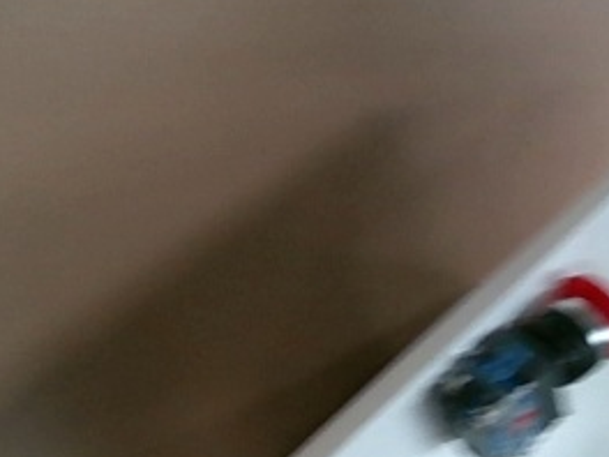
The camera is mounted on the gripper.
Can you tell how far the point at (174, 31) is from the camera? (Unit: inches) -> I'd estimate 14.8 in.
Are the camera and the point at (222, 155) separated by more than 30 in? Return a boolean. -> false
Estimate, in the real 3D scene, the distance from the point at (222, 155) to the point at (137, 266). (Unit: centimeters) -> 6.4 cm
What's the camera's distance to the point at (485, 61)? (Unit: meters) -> Roughly 0.501 m.
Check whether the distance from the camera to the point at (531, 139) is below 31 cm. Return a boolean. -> false
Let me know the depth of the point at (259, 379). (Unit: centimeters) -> The point at (259, 379) sits about 48.8 cm away.
